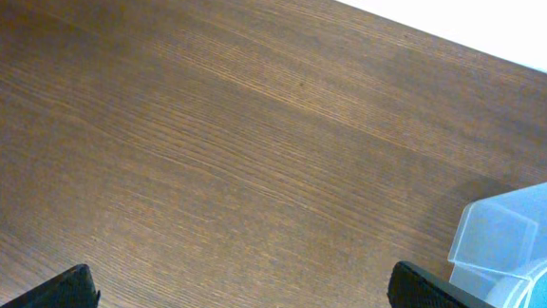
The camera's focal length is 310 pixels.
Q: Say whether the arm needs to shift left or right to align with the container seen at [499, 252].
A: right
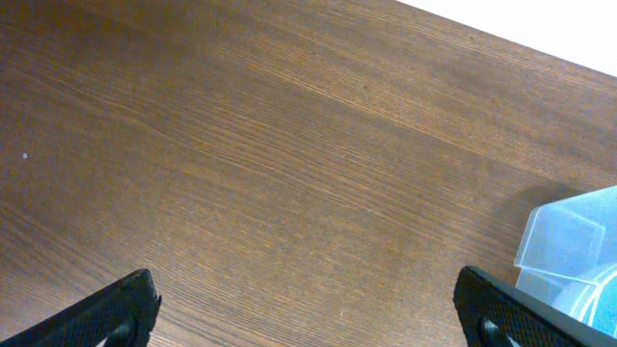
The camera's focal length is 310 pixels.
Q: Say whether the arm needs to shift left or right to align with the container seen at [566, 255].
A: right
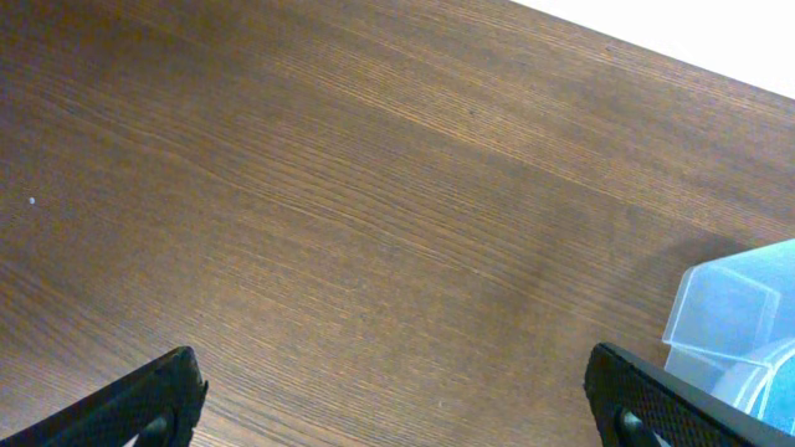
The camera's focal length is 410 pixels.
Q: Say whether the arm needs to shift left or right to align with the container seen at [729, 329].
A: right
